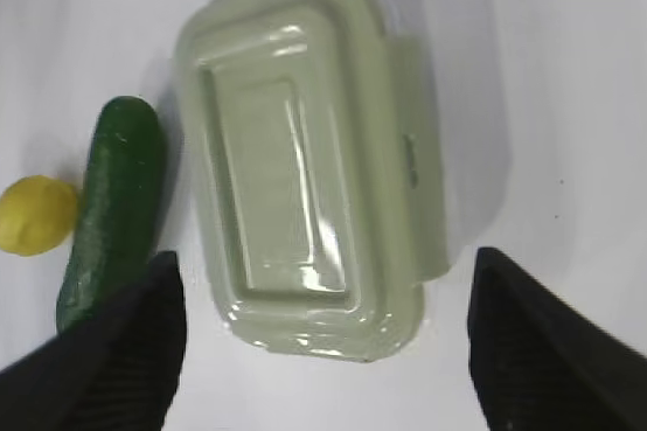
**Question:** Can you tell me the distance from the gripper's fingers to the lunch box near (308,159)? Round it. Tell me briefly.
**Answer:** 4 in.

